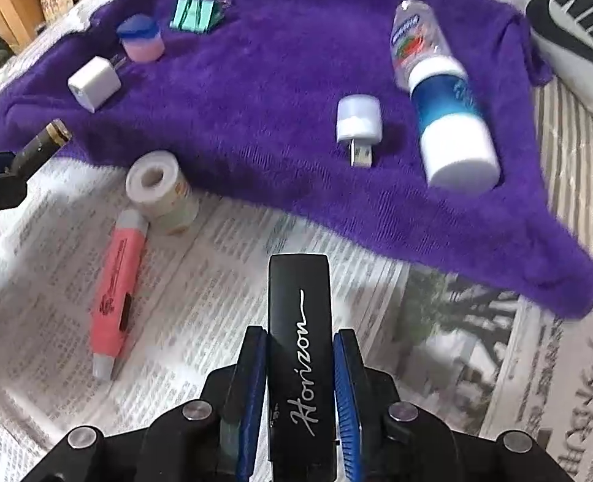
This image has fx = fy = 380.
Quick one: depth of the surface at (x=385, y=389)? 0.090 meters
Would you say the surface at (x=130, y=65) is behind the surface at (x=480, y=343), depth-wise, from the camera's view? Yep
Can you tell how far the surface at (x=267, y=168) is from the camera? 0.161 meters
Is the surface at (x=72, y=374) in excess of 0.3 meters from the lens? Nope
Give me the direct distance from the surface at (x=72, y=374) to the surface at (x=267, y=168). 0.138 meters
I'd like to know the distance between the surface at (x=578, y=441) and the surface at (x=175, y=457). 0.172 meters
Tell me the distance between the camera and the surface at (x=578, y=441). 0.120 meters
